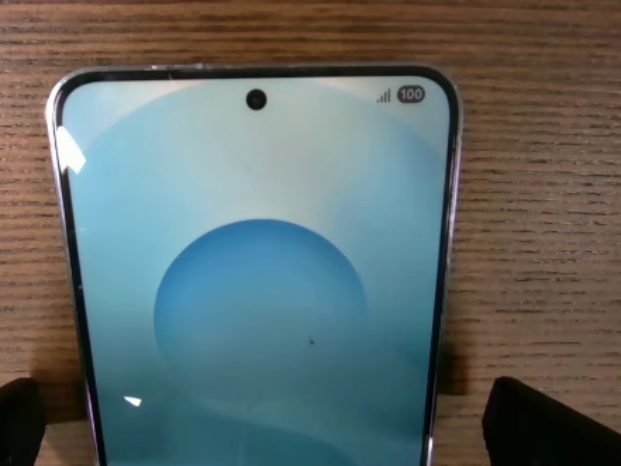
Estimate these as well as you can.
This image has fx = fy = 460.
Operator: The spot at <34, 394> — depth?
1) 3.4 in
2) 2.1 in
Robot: 1) 3.4 in
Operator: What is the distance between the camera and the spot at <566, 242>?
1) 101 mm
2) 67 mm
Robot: 1) 101 mm
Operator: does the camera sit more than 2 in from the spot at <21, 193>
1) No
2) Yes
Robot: 2) Yes
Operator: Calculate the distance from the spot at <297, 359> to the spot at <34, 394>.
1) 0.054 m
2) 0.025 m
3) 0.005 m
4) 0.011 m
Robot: 1) 0.054 m
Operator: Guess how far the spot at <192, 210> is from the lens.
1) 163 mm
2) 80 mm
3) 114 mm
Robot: 2) 80 mm
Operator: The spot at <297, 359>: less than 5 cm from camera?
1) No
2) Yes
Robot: 1) No
